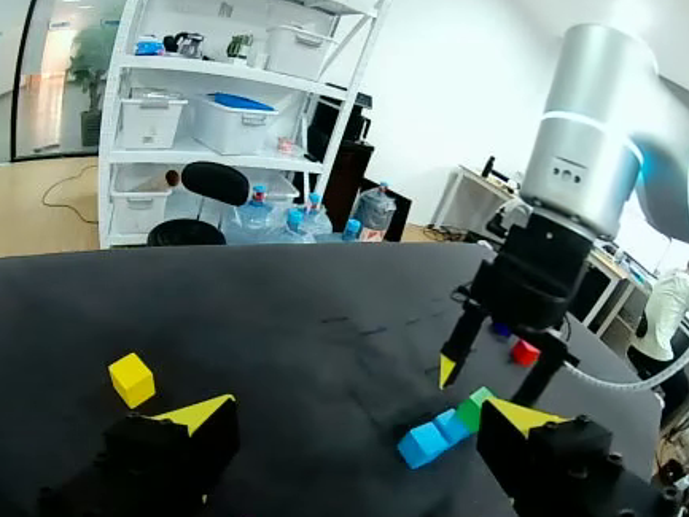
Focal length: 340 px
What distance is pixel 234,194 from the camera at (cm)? 122.5 cm
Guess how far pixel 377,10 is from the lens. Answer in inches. 51.3 in
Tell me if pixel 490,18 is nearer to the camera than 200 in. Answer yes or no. yes
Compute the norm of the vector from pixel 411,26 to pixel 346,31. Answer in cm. 49.6 cm
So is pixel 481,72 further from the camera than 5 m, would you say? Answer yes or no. no
